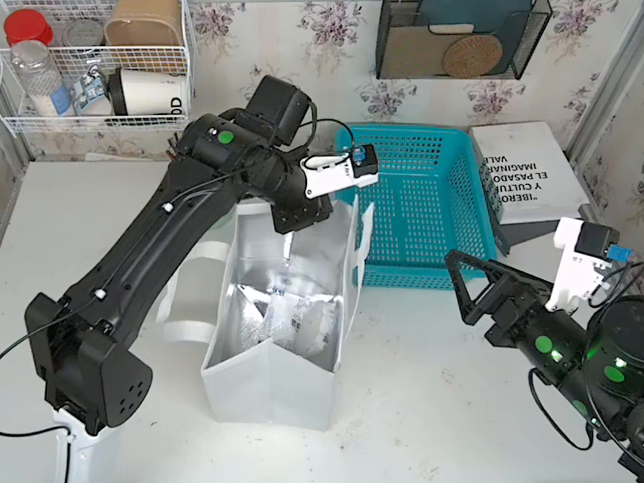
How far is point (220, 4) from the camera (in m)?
1.030
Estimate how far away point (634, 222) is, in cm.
109.1
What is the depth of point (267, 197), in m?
0.674
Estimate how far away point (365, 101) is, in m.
1.181
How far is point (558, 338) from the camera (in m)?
0.527
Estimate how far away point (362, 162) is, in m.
0.680
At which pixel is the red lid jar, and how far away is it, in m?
(22, 24), 0.940 m
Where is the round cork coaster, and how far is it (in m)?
(465, 56), 0.993 m
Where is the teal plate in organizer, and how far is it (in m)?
(481, 5), 0.945 m
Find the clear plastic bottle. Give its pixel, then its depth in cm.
(38, 81), 93.3 cm
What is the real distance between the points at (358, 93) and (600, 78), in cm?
47.0
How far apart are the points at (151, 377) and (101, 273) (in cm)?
12.4
